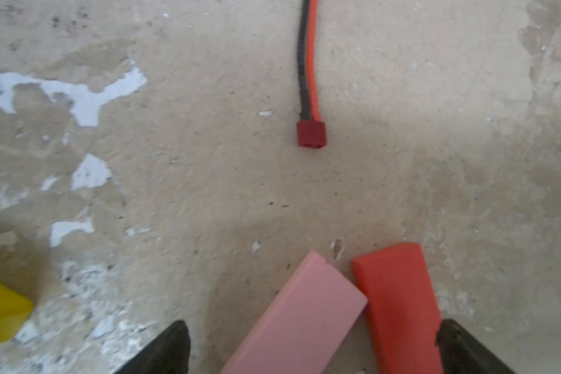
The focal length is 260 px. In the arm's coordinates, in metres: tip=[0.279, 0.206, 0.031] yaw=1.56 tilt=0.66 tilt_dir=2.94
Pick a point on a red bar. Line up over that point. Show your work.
Red bar: pixel (399, 326)
Where the gripper would land: (307, 330)
Gap right in the picture ≈ 0.039 m
Gap up in the picture ≈ -0.001 m
Picture right, in the arm's axes = (cos(yaw), sin(yaw)) = (cos(1.56), sin(1.56)) = (0.011, 1.000)
Picture up, in the arm's axes = (-sin(yaw), cos(yaw)) = (-1.000, 0.011)
Move = gap right × picture right + gap up × picture up = 0.039 × (0.011, 1.000) + (-0.001) × (-1.000, 0.011) = (0.001, 0.039) m
New position = tip + move = (0.279, 0.206) + (0.001, 0.039) = (0.280, 0.245) m
Length of the move = √(0.001² + 0.039²) = 0.039 m
Already lined up (within 0.02 m)? 0.039 ≥ 0.02, so no
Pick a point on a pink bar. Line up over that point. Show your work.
Pink bar: pixel (292, 339)
Where the gripper would land: (307, 330)
Gap right in the picture ≈ -0.006 m
Gap up in the picture ≈ -0.002 m
Picture right, in the arm's axes = (cos(yaw), sin(yaw)) = (cos(1.56), sin(1.56)) = (0.011, 1.000)
Picture up, in the arm's axes = (-sin(yaw), cos(yaw)) = (-1.000, 0.011)
Move = gap right × picture right + gap up × picture up = -0.006 × (0.011, 1.000) + (-0.002) × (-1.000, 0.011) = (0.002, -0.006) m
New position = tip + move = (0.279, 0.206) + (0.002, -0.006) = (0.281, 0.200) m
Length of the move = √(0.002² + (-0.006)²) = 0.006 m
Already lined up (within 0.02 m)? 0.006 < 0.02, so yes
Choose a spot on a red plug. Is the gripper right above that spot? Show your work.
Red plug: pixel (311, 134)
Where the gripper would land: (307, 330)
Gap right in the picture ≈ 0.003 m
Gap up in the picture ≈ 0.078 m
Picture right, in the arm's axes = (cos(yaw), sin(yaw)) = (cos(1.56), sin(1.56)) = (0.011, 1.000)
Picture up, in the arm's axes = (-sin(yaw), cos(yaw)) = (-1.000, 0.011)
Move = gap right × picture right + gap up × picture up = 0.003 × (0.011, 1.000) + 0.078 × (-1.000, 0.011) = (-0.078, 0.004) m
New position = tip + move = (0.279, 0.206) + (-0.078, 0.004) = (0.201, 0.210) m
Length of the move = √((-0.078)² + 0.004²) = 0.078 m
Lined up (within 0.02 m)? 0.078 ≥ 0.02, so no
